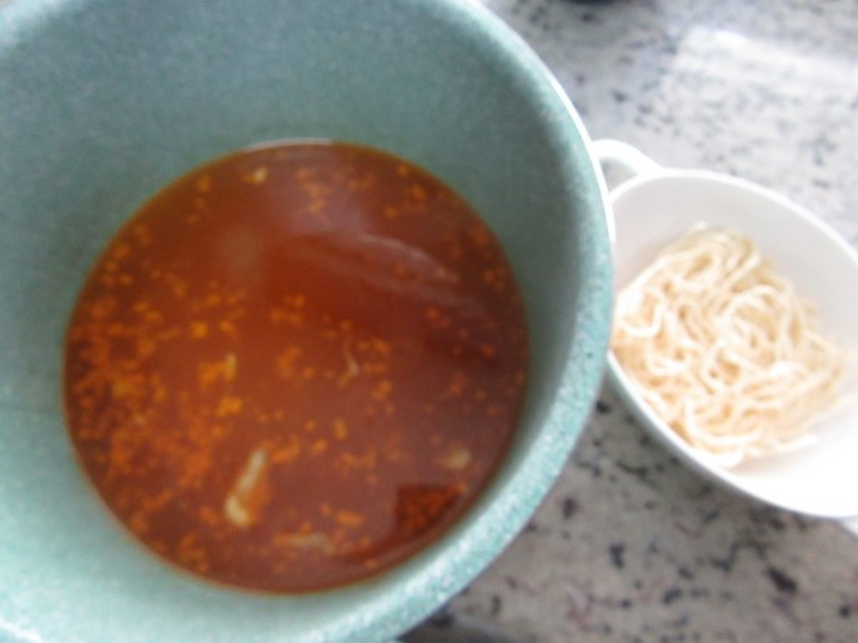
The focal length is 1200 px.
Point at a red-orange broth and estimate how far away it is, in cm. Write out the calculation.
Position in the image: (296, 365)
Opposite edges: (95, 485), (498, 245)
Size in the image = sqrt((498 - 95)^2 + (485 - 245)^2) = 469 px
True size: about 20.0 cm
Depth = focal length * true size / size in the image = 1200 * 20.0 / 469 = 51.2 cm
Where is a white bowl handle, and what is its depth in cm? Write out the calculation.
Position in the image: (622, 159)
Opposite edges: (592, 147), (657, 172)
Size in the image = sqrt((657 - 592)^2 + (172 - 147)^2) = 70 px
True size: about 3.0 cm
Depth = focal length * true size / size in the image = 1200 * 3.0 / 70 = 51.4 cm
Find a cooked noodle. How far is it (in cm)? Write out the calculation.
Position in the image: (727, 349)
Opposite edges: (652, 263), (810, 440)
Size in the image = sqrt((810 - 652)^2 + (440 - 263)^2) = 237 px
True size: about 10.3 cm
Depth = focal length * true size / size in the image = 1200 * 10.3 / 237 = 52.2 cm
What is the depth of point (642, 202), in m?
0.528
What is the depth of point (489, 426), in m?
0.490
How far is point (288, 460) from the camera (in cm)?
49.8
